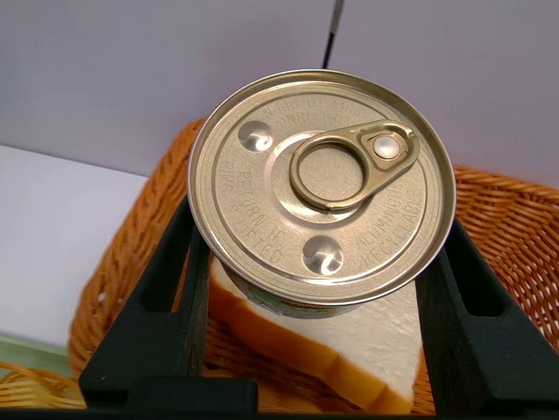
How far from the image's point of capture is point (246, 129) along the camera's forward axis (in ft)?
0.333

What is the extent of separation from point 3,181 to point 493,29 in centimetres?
38.9

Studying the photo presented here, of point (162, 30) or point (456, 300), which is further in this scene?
point (162, 30)

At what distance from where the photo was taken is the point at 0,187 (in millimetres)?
322

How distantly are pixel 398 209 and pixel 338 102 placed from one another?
0.114ft

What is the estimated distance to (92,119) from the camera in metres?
0.310

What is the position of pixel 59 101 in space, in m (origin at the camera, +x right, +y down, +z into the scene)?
(-0.179, -0.088, 0.303)

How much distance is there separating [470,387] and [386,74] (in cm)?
20.8

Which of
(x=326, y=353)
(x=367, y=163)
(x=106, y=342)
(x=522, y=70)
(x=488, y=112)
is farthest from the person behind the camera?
(x=488, y=112)

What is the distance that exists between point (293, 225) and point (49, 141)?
0.336 metres

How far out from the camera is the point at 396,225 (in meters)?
0.092

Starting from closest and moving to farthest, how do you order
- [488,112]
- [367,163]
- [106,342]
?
1. [106,342]
2. [367,163]
3. [488,112]

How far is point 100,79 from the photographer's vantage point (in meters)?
0.279

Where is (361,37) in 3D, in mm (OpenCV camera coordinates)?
(49, -103, 226)

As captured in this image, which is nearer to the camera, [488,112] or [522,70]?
[522,70]

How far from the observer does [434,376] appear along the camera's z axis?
0.091 metres

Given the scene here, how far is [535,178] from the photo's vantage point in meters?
0.276

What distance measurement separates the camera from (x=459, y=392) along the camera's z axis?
77mm

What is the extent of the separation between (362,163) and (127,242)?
14.5 centimetres

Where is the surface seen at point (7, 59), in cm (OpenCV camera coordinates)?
(-20.6, -11.4, 28.1)

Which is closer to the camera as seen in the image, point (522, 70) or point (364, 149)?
point (364, 149)

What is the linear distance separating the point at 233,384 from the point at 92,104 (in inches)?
11.70

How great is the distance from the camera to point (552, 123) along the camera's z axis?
0.244 metres
